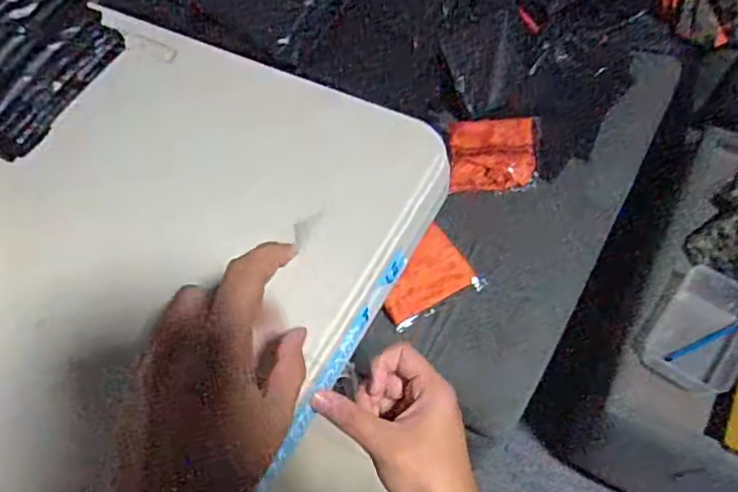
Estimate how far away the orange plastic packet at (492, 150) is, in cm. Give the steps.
Edges: (449, 154), (536, 154)
True size ≈ 12.4 cm
Size in pixels = 536 - 449 = 87 px
Focal length ≈ 610 px
Distance from the camera = focal length × true size / size in pixels = 610 × 12.4 / 87 = 86.9 cm
